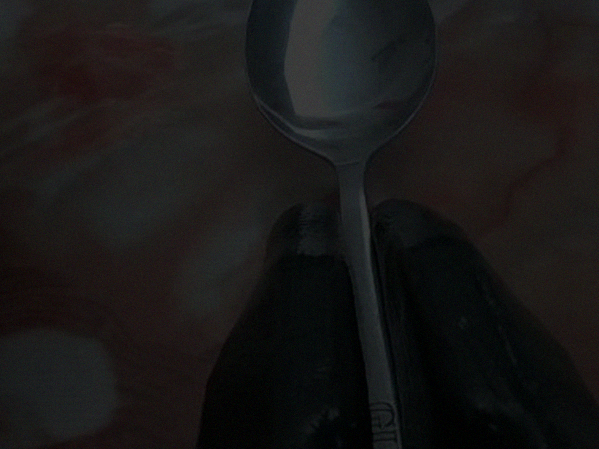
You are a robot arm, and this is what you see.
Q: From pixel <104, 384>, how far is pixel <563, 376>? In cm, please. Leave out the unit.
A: 7.8
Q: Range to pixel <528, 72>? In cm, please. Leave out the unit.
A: 18.1
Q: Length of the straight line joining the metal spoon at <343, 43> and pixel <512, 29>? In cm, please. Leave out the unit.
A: 9.1
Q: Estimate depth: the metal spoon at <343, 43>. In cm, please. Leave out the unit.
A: 13.4
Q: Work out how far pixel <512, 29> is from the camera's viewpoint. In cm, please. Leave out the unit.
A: 20.0
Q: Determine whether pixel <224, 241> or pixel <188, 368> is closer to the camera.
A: pixel <188, 368>
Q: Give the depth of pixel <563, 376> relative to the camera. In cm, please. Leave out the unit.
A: 6.4
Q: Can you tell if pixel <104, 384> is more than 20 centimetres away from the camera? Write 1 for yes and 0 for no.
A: 0
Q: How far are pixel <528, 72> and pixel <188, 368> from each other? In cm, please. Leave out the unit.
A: 12.8
